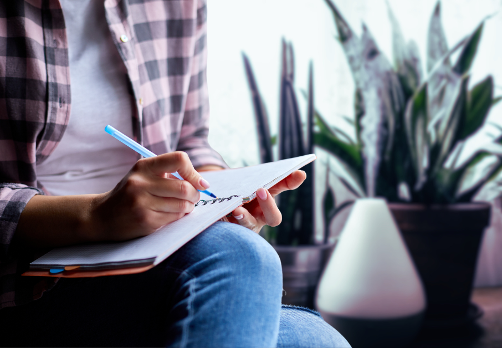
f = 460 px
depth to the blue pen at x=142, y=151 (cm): 51
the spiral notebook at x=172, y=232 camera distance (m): 0.44
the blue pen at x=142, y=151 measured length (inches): 6
